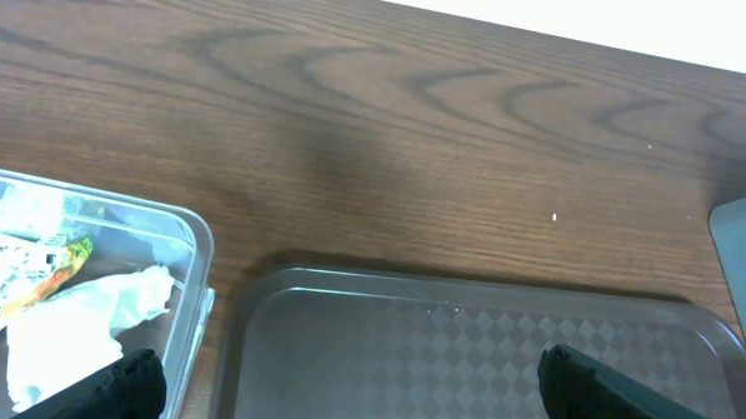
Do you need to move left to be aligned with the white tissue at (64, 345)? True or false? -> True
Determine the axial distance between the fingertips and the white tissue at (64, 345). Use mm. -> 103 millimeters
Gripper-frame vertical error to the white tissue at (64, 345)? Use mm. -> 89 millimeters down
